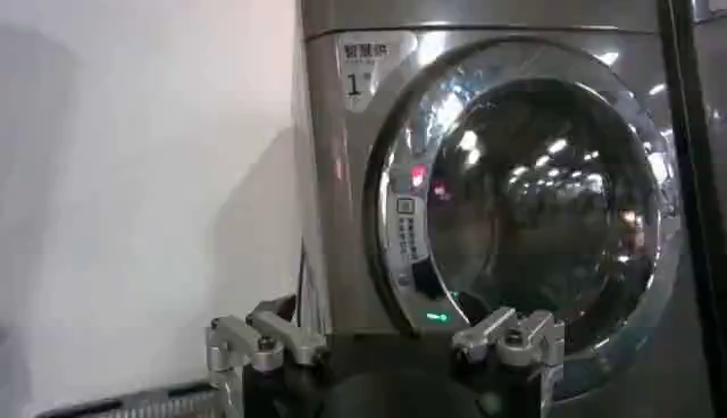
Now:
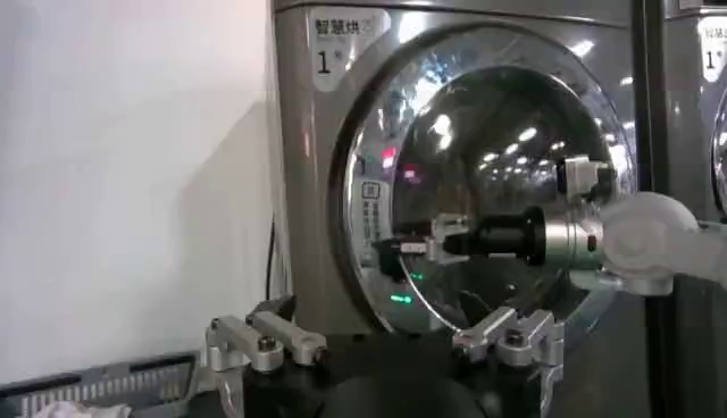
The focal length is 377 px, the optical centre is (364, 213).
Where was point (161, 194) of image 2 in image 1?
[195, 221]
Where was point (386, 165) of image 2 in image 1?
[417, 182]
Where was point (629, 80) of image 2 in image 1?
[663, 86]
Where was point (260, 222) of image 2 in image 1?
[290, 245]
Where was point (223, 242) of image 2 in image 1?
[254, 266]
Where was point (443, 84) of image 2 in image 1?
[471, 99]
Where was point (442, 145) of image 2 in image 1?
[470, 161]
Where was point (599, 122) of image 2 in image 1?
[634, 129]
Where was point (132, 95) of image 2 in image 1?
[168, 129]
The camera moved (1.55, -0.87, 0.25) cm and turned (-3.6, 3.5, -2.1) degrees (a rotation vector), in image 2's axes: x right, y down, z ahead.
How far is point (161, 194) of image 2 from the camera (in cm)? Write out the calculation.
Match in image 1: (195, 221)
Lens distortion: small
Without the rotation = (195, 221) rotated by (3.6, -3.5, 2.1) degrees = (167, 190)
Disparity in x = 167 - 161 = 6 px, too small to triangulate
Estimated depth ≈ 102.7 cm
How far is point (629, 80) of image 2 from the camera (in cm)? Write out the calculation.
Match in image 1: (663, 86)
Lens distortion: small
Without the rotation = (663, 86) rotated by (3.6, -3.5, 2.1) degrees = (638, 76)
Disparity in x = 638 - 629 = 9 px, too small to triangulate
Estimated depth ≈ 68.4 cm
